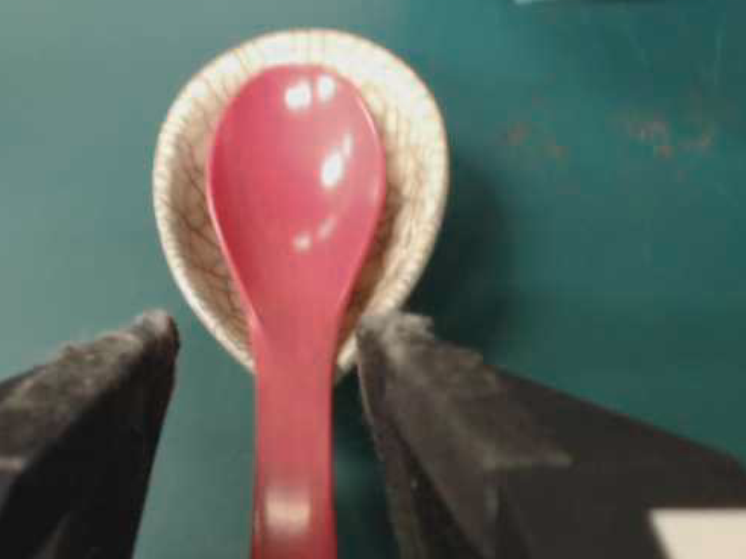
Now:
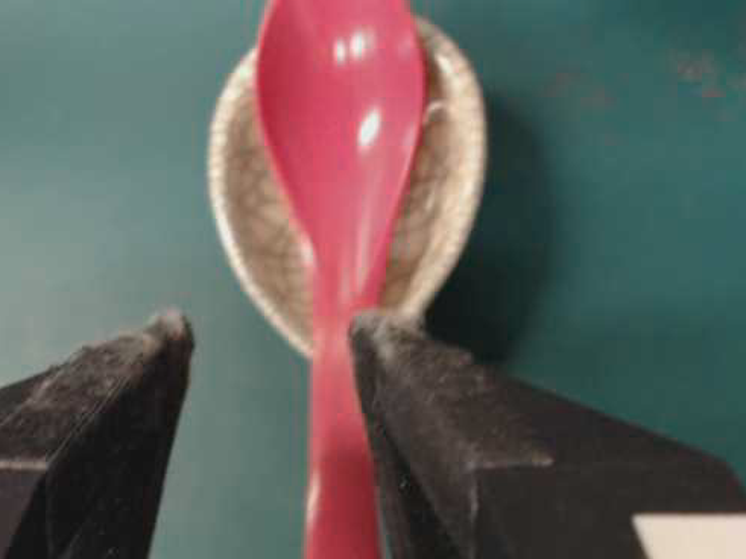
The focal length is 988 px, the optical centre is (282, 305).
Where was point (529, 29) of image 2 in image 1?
[484, 86]
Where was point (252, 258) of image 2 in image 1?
[195, 272]
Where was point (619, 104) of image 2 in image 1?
[574, 158]
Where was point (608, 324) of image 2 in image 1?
[568, 367]
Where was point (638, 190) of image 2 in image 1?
[596, 239]
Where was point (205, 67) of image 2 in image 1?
[152, 101]
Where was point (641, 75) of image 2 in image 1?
[596, 133]
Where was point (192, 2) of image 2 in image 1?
[142, 40]
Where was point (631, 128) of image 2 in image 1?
[587, 181]
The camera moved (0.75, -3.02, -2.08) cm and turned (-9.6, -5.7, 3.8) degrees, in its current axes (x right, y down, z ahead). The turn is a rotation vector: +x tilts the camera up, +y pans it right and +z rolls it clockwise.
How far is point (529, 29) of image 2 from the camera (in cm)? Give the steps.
In image 1: (484, 86)
Lens distortion: small
With the camera's turn undone = (484, 86) rotated by (9.6, 5.7, -3.8) degrees = (581, -122)
Disparity in y = -122 − 29 = -151 px
Pixels from centre = -122 − 305 = -427 px
Depth = (focal length × move down − pixels from centre × move ahead) ÷ disparity = (988 × (-3.02) − (-427) × (-2.08)) ÷ (-151) = (-2983.76 − 888.16) ÷ (-151) = -3871.92 ÷ (-151) = 25.6 cm
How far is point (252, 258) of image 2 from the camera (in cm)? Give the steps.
In image 1: (195, 272)
Lens distortion: small
With the camera's turn undone = (195, 272) rotated by (9.6, 5.7, -3.8) degrees = (285, 107)
Disparity in y = 107 − 258 = -151 px
Pixels from centre = 107 − 305 = -198 px
Depth = (focal length × move down − pixels from centre × move ahead) ÷ disparity = (988 × (-3.02) − (-198) × (-2.08)) ÷ (-151) = (-2983.76 − 411.84) ÷ (-151) = -3395.6 ÷ (-151) = 22.5 cm
